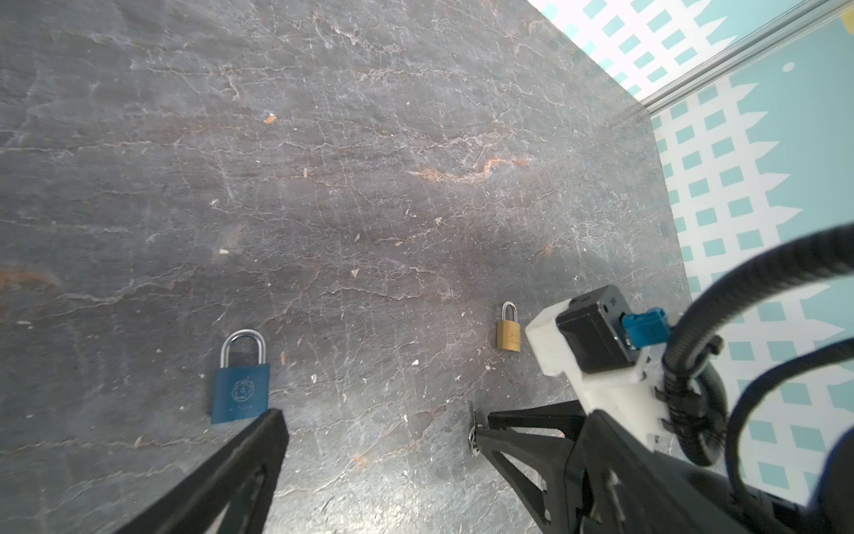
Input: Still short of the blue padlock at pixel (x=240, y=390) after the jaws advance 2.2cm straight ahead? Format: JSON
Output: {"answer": true}
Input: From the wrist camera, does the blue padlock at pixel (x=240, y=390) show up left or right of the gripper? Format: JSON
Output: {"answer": "left"}
